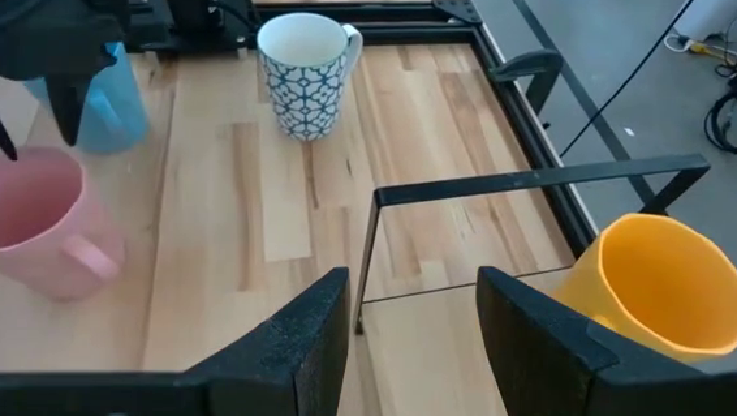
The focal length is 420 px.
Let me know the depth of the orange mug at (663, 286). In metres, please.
0.271
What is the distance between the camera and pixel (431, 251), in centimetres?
40.0
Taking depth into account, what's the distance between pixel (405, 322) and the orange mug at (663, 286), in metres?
0.176
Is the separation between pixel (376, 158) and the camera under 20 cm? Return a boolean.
false
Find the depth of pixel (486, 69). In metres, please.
0.557
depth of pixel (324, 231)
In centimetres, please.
40.3
